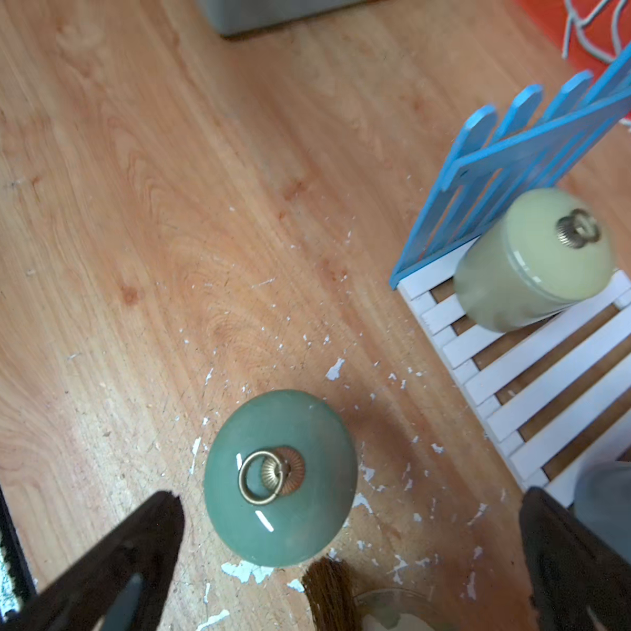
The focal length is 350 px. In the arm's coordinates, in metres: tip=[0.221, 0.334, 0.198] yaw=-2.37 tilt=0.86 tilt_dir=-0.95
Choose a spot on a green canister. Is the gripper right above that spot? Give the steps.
Green canister: pixel (280, 477)
Going straight down, the gripper lands at: (318, 485)
Error right in the image ≈ -0.020 m
Error up in the image ≈ 0.004 m
Image right, in the arm's axes = (cos(yaw), sin(yaw)) = (cos(-2.37), sin(-2.37)) = (-0.717, -0.697)
Image up, in the arm's axes = (-sin(yaw), cos(yaw)) = (0.697, -0.717)
Move = error right × image right + error up × image up = -0.020 × (-0.717, -0.697) + 0.004 × (0.697, -0.717) = (0.017, 0.011) m
New position = tip + move = (0.221, 0.334) + (0.017, 0.011) = (0.238, 0.345) m
Length of the move = √(0.017² + 0.011²) = 0.02025 m
Lined up (within 0.02 m)? 0.02025 ≥ 0.02, so no
